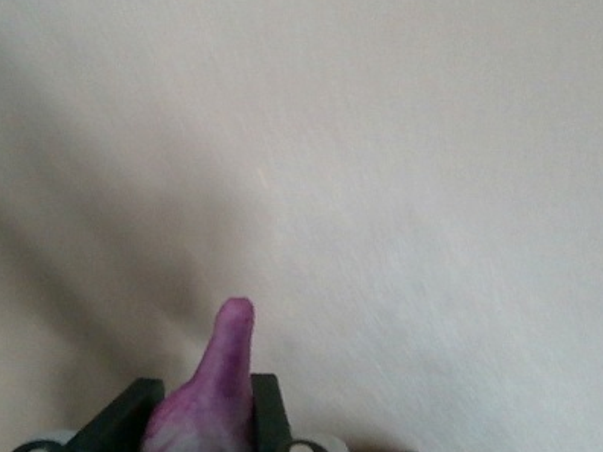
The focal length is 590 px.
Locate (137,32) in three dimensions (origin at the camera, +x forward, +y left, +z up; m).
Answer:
(0.159, 0.046, 0.054)

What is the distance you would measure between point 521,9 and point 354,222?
3.13 inches

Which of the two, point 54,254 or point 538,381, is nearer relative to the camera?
point 54,254

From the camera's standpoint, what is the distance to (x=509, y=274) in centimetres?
19.8

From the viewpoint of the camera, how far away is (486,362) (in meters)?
0.20

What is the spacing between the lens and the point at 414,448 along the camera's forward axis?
207mm

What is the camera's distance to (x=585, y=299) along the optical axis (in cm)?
20.6

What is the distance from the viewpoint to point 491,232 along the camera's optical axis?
0.635 ft

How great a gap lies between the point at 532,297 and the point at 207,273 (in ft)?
0.35

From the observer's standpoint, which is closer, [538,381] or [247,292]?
[247,292]

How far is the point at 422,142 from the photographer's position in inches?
7.17

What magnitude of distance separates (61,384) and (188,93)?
0.321 ft

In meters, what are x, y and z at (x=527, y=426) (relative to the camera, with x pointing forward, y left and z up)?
(0.214, -0.077, -0.069)

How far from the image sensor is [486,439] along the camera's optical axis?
0.695 feet

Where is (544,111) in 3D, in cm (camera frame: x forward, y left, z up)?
(18.7, -7.4, 3.5)

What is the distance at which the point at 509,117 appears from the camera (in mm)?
186

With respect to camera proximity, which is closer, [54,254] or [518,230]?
[54,254]

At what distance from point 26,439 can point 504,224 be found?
16.6 centimetres

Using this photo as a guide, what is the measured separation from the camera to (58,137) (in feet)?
0.53

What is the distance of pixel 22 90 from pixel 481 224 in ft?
0.47

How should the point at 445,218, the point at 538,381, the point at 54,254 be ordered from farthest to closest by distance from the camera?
the point at 538,381
the point at 445,218
the point at 54,254

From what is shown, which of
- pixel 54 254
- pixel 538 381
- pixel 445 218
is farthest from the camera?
pixel 538 381
